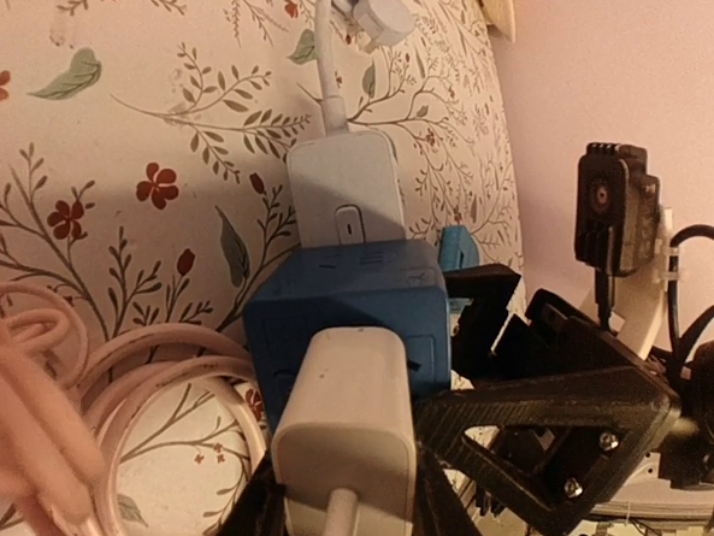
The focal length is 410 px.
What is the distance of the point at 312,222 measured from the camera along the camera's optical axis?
0.534 ft

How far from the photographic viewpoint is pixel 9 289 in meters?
0.09

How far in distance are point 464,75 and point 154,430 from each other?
0.44m

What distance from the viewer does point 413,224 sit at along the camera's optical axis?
28.6 cm

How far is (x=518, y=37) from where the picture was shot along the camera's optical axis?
22.31 inches

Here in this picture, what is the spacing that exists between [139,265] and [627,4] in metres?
0.72

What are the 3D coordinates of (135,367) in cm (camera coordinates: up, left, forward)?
(-3.3, 7.3, 11.9)

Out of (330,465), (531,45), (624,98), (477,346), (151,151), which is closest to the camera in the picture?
(330,465)

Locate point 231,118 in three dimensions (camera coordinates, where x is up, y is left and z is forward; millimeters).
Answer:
(62, 52, 158)

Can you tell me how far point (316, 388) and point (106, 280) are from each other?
8.2cm

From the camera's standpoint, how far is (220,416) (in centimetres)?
14.8

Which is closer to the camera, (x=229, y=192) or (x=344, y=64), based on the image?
(x=229, y=192)

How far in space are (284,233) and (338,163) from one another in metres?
0.04

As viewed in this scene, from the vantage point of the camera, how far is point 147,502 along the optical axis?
117mm

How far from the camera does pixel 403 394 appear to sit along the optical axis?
0.08 metres

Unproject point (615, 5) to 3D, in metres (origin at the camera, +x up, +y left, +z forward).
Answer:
(0.409, -0.411, 0.465)

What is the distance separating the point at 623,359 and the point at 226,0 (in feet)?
0.73

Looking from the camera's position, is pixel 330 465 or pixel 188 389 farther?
pixel 188 389

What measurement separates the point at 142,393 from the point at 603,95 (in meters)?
0.66

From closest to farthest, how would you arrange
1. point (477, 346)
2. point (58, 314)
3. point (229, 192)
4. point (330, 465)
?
point (330, 465)
point (58, 314)
point (229, 192)
point (477, 346)

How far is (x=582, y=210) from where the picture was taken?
0.535ft

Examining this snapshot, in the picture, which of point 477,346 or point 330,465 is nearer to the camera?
point 330,465

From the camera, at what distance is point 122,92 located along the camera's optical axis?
0.384 ft
